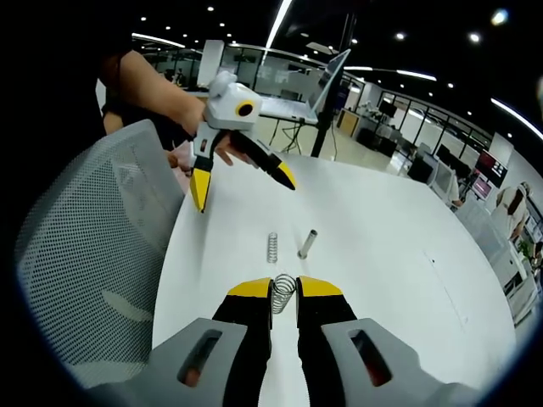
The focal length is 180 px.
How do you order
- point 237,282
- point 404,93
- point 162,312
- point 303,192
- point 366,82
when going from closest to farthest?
point 162,312 → point 237,282 → point 303,192 → point 404,93 → point 366,82

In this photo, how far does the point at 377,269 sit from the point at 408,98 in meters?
6.643

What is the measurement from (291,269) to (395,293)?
207 mm

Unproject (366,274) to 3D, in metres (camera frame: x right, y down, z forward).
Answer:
(0.159, 0.133, 0.277)

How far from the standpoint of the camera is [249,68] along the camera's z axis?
426.4 cm

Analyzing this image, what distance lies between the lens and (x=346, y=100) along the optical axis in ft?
16.605

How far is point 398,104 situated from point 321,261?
674.0cm

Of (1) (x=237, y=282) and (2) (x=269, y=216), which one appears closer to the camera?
(1) (x=237, y=282)

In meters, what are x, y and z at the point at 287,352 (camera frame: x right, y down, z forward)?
(0.010, 0.181, 0.157)

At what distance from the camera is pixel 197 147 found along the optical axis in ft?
0.663

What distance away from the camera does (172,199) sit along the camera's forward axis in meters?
0.300

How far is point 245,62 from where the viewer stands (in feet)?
13.634

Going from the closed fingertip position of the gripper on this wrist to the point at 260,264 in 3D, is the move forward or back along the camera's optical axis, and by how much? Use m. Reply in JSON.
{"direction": "forward", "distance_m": 0.132}

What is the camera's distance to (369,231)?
0.378 m

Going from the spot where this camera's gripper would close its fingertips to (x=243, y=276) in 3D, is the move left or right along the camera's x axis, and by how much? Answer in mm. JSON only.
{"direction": "left", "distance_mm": 53}

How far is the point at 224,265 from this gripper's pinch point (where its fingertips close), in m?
0.146

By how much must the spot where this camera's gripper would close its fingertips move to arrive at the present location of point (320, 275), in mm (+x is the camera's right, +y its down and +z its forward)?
(62, 58, 136)

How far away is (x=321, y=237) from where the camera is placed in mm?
332

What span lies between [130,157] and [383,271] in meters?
0.481

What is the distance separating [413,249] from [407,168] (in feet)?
15.857

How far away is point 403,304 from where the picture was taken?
0.741 ft

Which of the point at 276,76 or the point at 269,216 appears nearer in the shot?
the point at 269,216

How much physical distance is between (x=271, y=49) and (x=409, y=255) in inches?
240.56

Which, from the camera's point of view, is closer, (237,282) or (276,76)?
(237,282)

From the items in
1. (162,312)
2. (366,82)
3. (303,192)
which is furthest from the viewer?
(366,82)

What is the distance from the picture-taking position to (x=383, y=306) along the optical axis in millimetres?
224

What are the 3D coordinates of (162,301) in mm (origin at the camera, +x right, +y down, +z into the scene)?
(-149, 130, 167)
